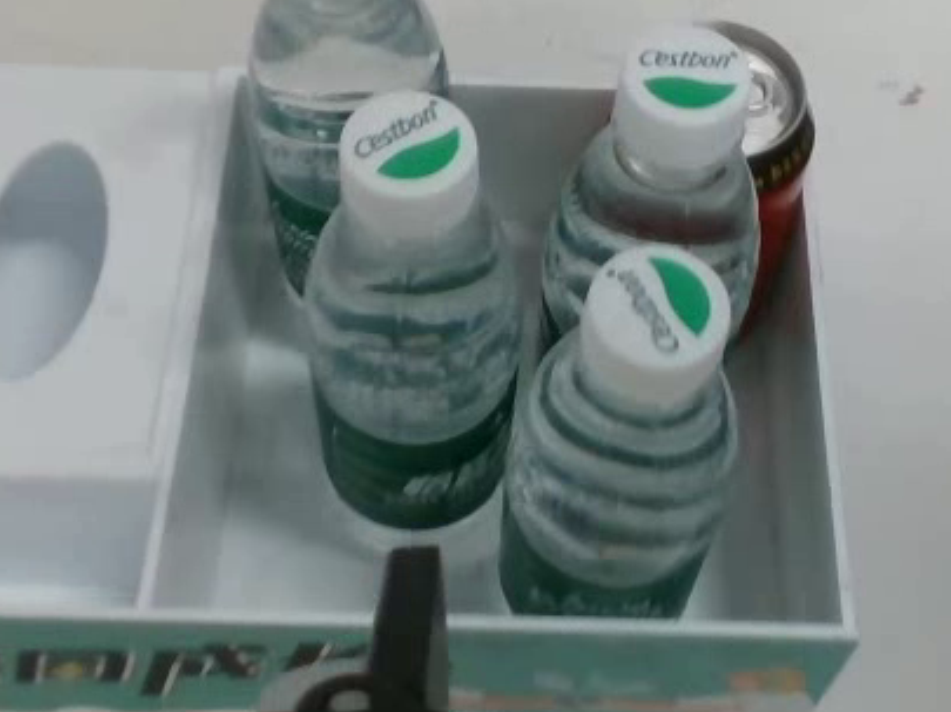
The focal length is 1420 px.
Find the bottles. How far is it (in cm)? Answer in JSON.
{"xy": [409, 316], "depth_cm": 35.1}
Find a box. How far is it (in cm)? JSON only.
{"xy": [10, 656], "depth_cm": 40.4}
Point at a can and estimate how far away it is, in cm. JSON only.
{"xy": [780, 106], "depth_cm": 42.9}
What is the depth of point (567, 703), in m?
0.435
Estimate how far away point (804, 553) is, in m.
0.433
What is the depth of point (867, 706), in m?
0.457
